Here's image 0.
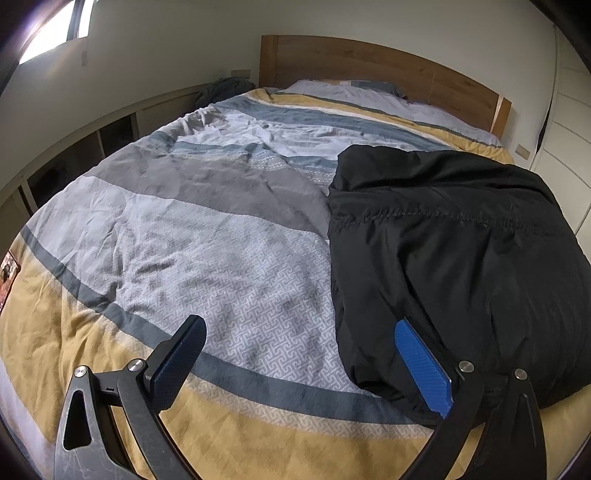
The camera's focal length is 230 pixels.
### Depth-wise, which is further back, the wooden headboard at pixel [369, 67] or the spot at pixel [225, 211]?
the wooden headboard at pixel [369, 67]

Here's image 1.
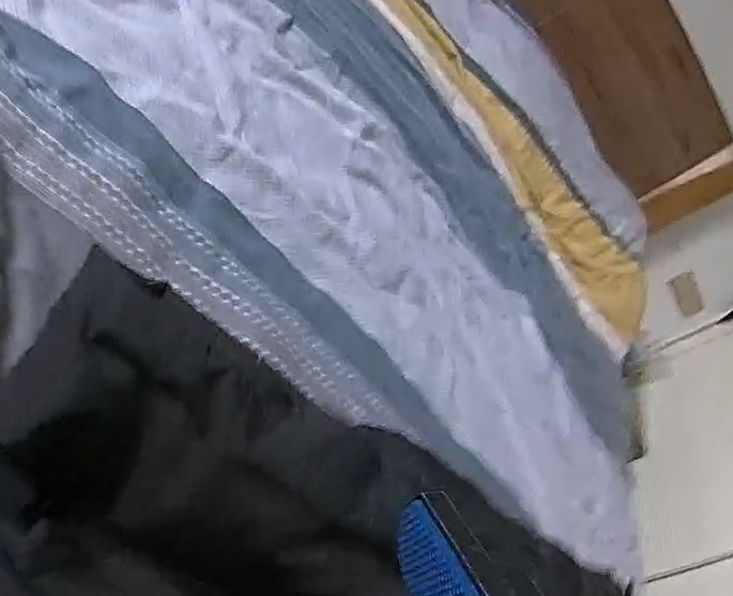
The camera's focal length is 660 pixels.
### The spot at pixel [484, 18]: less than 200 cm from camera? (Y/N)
Y

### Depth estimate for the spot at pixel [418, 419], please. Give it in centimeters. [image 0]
12.6 cm

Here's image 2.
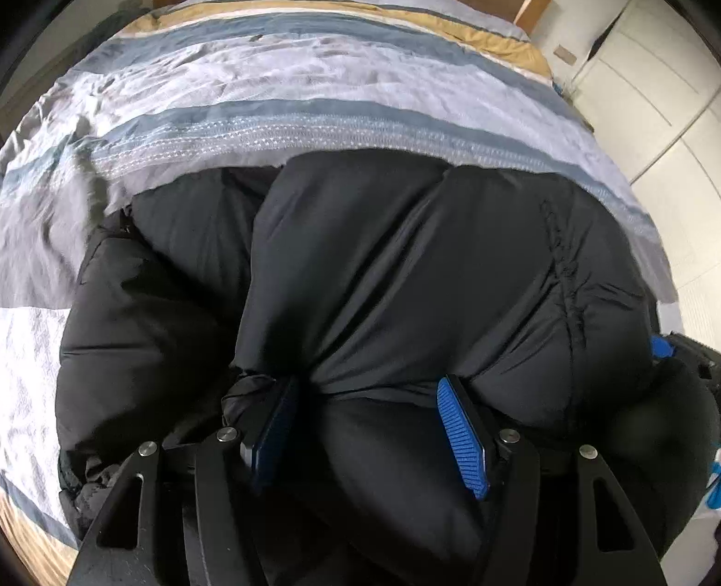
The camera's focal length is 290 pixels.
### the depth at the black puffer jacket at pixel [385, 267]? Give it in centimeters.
10.0 cm

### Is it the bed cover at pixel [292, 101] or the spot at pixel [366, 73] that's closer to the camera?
the bed cover at pixel [292, 101]

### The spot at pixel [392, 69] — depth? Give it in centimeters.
37.5 cm

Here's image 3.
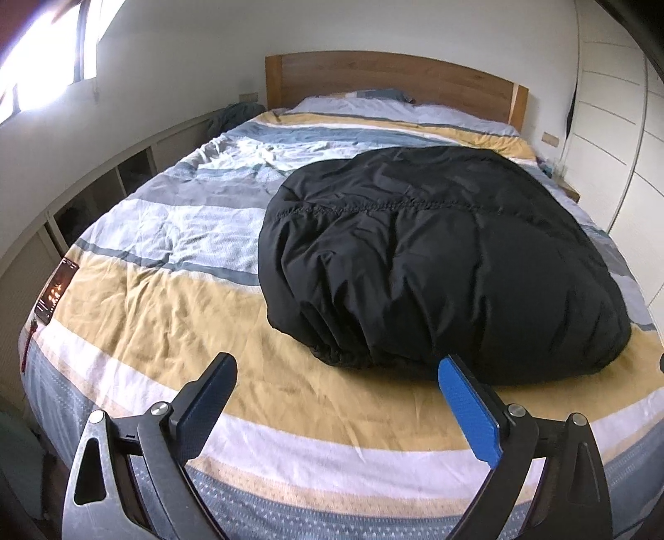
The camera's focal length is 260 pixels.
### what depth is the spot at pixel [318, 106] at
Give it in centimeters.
128.9 cm

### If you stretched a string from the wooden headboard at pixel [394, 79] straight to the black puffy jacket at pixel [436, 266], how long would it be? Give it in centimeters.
174.2 cm

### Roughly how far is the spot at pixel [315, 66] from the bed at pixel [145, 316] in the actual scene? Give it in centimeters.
183.9 cm

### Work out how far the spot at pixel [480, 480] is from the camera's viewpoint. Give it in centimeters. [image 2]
5.6 cm

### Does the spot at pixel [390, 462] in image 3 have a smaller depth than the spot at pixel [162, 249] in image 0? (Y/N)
Y

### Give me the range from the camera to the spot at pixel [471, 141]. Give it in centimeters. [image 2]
31.9 cm

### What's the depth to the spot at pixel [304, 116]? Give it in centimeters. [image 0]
78.7 cm

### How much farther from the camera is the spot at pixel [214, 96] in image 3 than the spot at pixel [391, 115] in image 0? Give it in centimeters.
38.8 cm

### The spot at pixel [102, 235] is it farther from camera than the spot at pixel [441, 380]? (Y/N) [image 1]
N

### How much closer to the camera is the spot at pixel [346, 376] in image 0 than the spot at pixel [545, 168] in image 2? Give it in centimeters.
17.6 cm

